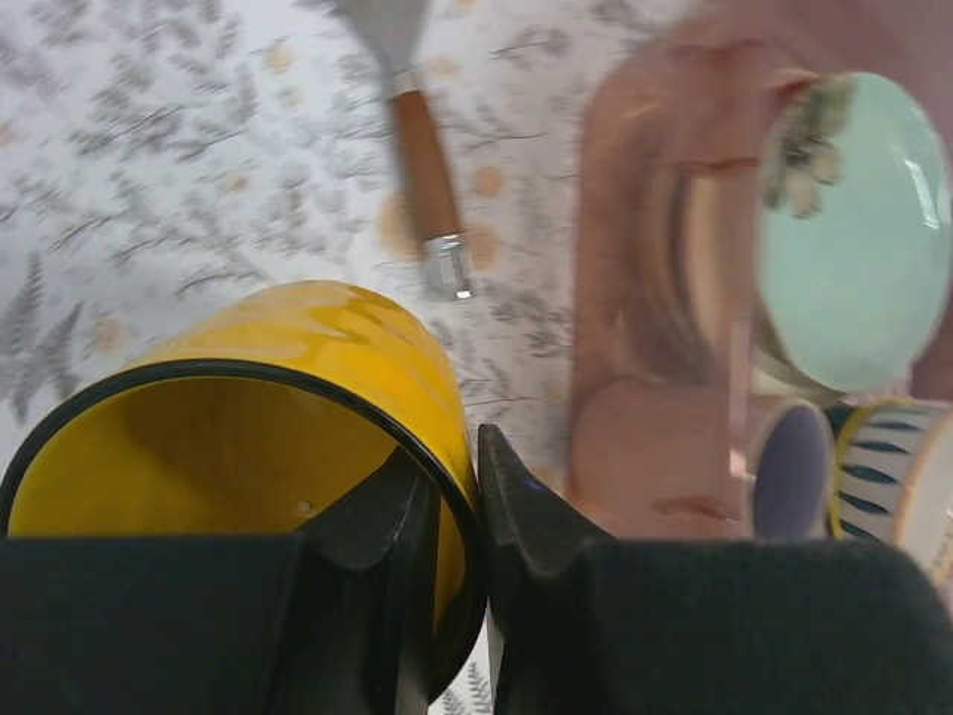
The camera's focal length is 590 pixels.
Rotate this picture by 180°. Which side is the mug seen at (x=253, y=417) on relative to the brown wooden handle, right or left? right
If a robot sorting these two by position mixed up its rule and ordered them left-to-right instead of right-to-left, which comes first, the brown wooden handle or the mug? the mug
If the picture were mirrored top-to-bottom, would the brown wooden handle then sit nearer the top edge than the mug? no
